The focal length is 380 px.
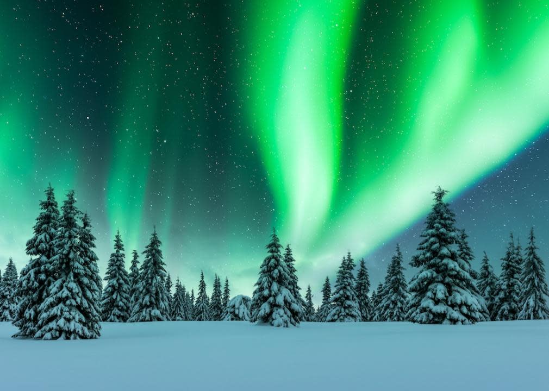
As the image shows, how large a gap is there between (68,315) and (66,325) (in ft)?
1.78

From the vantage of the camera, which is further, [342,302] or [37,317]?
[342,302]

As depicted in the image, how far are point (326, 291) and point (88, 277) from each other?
5930 cm

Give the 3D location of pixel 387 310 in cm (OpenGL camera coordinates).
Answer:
(1736, -1777, -5872)

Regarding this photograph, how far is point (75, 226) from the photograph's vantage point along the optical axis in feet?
81.1

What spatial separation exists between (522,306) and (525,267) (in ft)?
17.6

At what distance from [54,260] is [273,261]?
1919cm

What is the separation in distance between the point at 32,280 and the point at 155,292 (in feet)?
94.8

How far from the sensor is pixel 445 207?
32344mm

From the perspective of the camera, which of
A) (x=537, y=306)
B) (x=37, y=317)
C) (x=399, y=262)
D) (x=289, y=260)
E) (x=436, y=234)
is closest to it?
(x=37, y=317)

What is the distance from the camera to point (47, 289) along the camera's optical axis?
23.8 metres

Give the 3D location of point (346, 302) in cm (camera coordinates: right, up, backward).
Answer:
(1095, -1632, -5800)

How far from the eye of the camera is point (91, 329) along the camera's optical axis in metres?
23.1

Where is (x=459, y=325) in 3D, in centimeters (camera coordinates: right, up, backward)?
(1316, -922, -2712)

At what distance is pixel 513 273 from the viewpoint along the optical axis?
180ft

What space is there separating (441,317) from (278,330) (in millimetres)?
12503

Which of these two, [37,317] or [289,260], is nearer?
[37,317]

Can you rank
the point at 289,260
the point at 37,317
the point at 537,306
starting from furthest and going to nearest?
the point at 537,306
the point at 289,260
the point at 37,317

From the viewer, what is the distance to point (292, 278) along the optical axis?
41.2m

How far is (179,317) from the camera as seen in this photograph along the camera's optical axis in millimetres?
76375

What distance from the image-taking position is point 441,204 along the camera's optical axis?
106 ft

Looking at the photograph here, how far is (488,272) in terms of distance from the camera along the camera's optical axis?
5788cm
